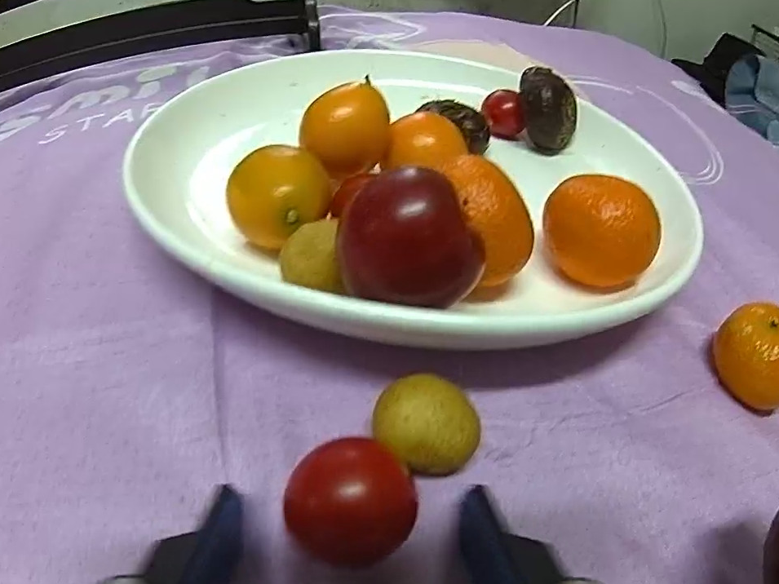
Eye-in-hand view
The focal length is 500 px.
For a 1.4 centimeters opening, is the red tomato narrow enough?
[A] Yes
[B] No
[B] No
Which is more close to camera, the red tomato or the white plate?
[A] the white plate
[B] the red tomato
[B] the red tomato
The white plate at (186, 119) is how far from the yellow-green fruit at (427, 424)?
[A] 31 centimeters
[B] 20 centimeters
[B] 20 centimeters
